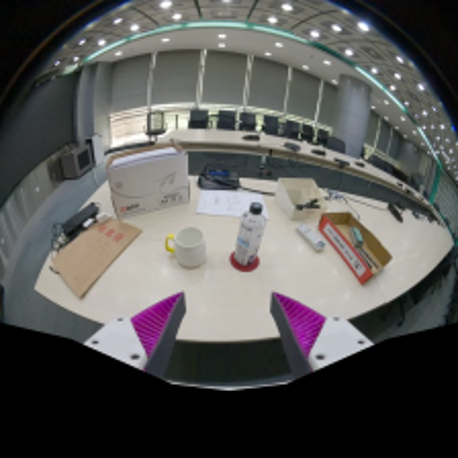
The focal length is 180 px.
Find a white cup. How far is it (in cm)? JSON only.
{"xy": [189, 248], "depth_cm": 44.8}
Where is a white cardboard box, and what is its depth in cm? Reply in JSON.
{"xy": [154, 176], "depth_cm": 59.9}
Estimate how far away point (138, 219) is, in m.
0.638
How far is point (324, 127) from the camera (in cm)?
518.6
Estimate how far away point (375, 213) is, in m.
0.942
